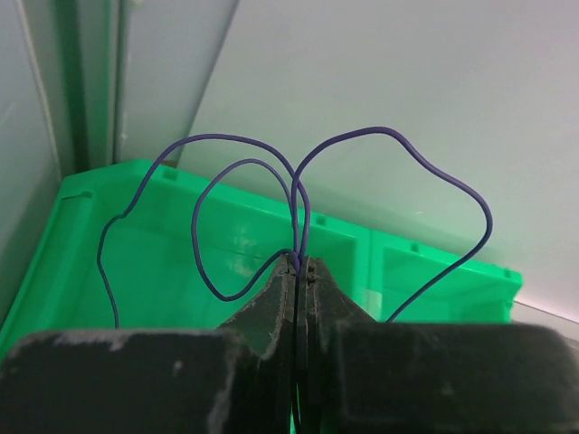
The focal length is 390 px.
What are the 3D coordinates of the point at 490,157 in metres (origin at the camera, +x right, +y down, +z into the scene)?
(0.113, -0.033, 0.213)

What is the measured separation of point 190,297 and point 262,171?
9.7 centimetres

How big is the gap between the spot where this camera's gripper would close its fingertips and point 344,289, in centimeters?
9.3

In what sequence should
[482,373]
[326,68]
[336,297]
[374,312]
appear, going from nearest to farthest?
[482,373] → [336,297] → [326,68] → [374,312]

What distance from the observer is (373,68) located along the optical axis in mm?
175

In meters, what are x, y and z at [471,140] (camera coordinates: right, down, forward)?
(0.098, -0.041, 0.204)

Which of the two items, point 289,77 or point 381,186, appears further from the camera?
point 381,186

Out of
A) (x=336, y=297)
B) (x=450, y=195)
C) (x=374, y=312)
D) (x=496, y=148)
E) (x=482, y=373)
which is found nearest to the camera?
(x=482, y=373)

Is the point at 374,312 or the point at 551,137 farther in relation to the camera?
the point at 374,312

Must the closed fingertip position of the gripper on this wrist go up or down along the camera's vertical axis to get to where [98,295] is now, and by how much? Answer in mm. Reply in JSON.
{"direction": "down", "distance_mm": 29}

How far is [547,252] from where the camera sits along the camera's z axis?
0.972 ft

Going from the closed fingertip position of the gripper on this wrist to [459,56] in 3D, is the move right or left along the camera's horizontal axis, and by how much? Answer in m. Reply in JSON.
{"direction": "right", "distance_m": 0.067}

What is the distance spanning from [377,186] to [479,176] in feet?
0.208

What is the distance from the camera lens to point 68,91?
19.3cm

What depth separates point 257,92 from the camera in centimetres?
20.3

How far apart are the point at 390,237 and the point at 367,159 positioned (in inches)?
2.15

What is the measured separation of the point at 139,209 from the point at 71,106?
0.065 meters

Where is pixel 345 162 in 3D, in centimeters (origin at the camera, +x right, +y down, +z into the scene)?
(3.5, -3.4, 24.1)

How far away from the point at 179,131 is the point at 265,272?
0.113 metres

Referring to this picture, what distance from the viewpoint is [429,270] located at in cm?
27.9

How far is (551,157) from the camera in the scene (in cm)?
20.3

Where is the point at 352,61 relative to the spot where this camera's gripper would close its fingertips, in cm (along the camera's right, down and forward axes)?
(2.3, -8.9, 2.5)

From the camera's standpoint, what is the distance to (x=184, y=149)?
0.253 m

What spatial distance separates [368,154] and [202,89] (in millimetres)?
100

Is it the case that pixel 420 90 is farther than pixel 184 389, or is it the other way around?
pixel 420 90

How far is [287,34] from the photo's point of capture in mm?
169

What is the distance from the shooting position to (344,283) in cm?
23.6
